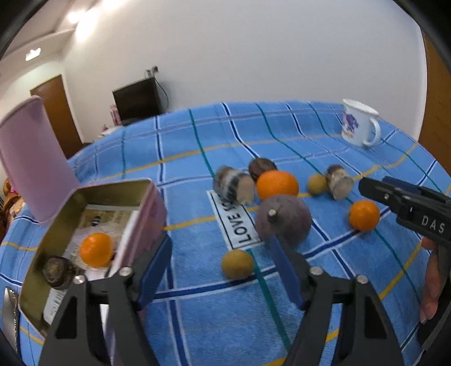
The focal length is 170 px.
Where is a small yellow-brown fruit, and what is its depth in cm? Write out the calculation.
Position in the image: (237, 265)
Endpoints: (221, 264), (254, 264)
Size in the image = 254 - 221 = 33 px
Physical size ≈ 2.6 cm
Distance = focal length × physical size / size in the image = 170 × 2.6 / 33 = 13.4 cm
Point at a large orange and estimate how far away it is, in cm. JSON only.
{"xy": [273, 182], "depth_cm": 17.0}
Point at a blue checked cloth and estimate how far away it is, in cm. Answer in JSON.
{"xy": [202, 319], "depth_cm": 10.7}
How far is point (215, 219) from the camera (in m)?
0.188
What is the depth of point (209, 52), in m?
1.072
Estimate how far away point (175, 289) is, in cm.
12.9
